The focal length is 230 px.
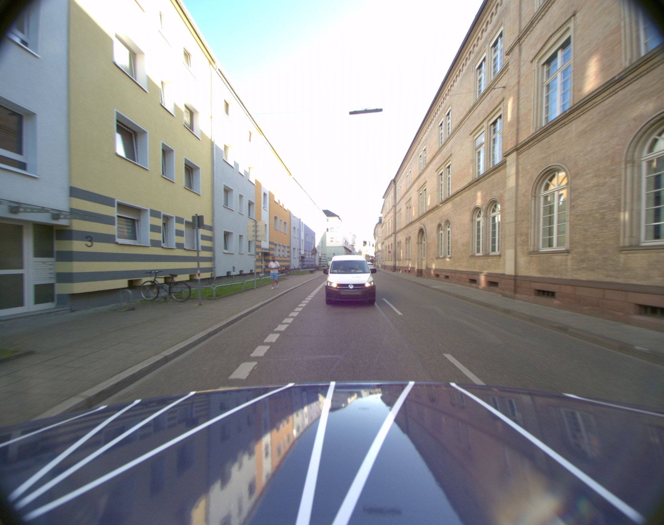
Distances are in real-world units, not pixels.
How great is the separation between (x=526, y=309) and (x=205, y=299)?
11440mm

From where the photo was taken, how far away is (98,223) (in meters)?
6.67

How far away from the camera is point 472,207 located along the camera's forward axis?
519 inches

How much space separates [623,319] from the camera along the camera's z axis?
18.0ft

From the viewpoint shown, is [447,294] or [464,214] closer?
[447,294]

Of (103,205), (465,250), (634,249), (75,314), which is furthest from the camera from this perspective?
(465,250)

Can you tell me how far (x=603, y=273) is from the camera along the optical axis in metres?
5.99

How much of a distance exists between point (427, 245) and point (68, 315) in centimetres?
2159

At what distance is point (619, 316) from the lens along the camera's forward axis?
5576 mm

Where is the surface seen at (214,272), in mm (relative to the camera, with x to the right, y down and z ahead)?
(-6466, 399, 12687)

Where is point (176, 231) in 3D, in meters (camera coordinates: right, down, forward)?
(-6.69, -1.42, 9.94)

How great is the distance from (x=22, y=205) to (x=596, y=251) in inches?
547

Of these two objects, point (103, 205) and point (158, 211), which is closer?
point (103, 205)

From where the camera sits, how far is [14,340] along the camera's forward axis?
174 inches

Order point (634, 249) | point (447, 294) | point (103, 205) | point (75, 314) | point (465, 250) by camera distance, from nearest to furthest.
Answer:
point (634, 249) → point (75, 314) → point (103, 205) → point (447, 294) → point (465, 250)

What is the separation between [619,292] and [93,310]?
13.9 metres

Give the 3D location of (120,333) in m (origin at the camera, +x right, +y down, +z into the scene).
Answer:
(-4.56, 1.47, 4.99)

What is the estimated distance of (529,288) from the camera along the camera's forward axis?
839 cm

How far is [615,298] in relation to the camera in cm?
563

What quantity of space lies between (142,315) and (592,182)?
12863 mm

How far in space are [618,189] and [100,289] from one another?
14.0 metres

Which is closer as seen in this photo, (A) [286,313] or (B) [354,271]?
(A) [286,313]

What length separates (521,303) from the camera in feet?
28.3
